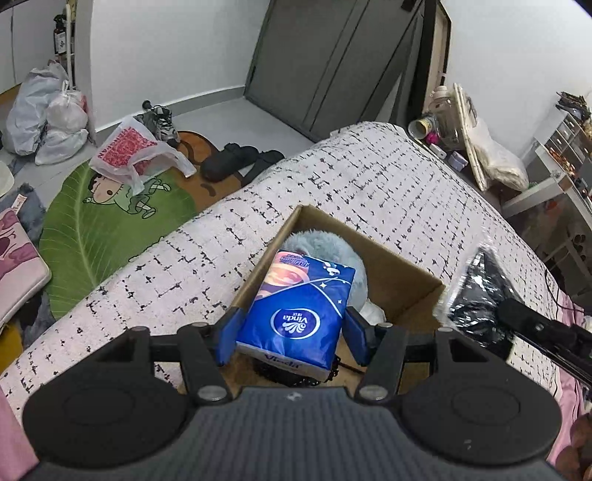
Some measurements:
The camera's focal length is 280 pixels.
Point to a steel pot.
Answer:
No steel pot in view.
Along the optical axis, what's the offset from the spot at pixel (509, 243) to the spot at pixel (98, 66) in centimetres?
Answer:
15.6
Is a white bag visible? True or false?
Answer:
True.
Please verify whether the lens is less than 300 centimetres from the spot at pixel (334, 108). True or false?
Answer:
True.
At which pixel can you see the grey door, and how far away, in centimetres?
Answer:
(333, 63), 107.9 centimetres
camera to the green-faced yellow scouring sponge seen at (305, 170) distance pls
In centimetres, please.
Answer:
No green-faced yellow scouring sponge in view.
